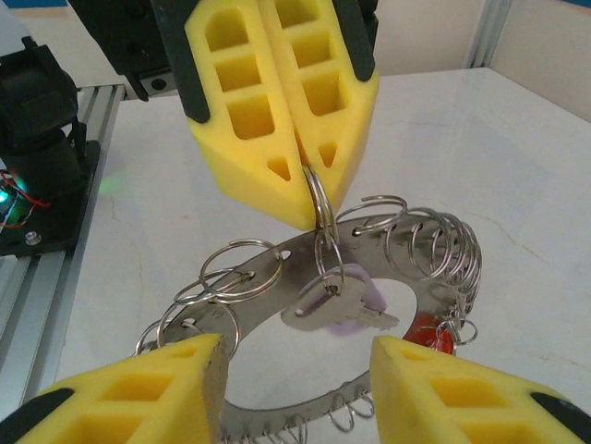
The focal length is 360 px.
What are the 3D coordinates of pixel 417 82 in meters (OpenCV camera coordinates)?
(0.226, -0.254, 0.658)

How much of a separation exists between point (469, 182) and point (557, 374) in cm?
23.2

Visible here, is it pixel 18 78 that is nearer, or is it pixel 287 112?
pixel 287 112

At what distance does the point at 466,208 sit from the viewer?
39.4 cm

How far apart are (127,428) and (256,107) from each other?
0.241 feet

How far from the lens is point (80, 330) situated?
0.929 ft

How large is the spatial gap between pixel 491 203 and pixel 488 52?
523 millimetres

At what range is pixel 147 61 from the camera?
0.130 meters

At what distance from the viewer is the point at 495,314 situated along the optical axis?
0.294 metres

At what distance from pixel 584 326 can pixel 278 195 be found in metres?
0.320

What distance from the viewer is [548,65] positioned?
63.6cm

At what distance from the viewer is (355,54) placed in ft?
0.306

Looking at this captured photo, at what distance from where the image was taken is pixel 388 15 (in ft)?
2.220

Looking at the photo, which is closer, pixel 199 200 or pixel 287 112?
pixel 287 112

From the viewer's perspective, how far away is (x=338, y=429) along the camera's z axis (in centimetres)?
23.1

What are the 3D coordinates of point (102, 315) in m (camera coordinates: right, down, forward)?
(-0.156, 0.076, 0.293)
